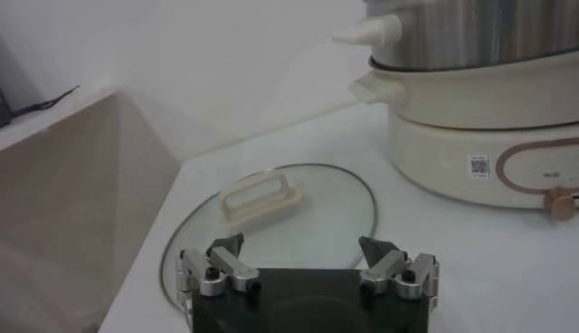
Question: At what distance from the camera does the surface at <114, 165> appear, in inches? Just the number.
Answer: 27.1

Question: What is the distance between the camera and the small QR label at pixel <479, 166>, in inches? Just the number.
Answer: 10.8

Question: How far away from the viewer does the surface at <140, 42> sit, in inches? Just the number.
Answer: 22.9

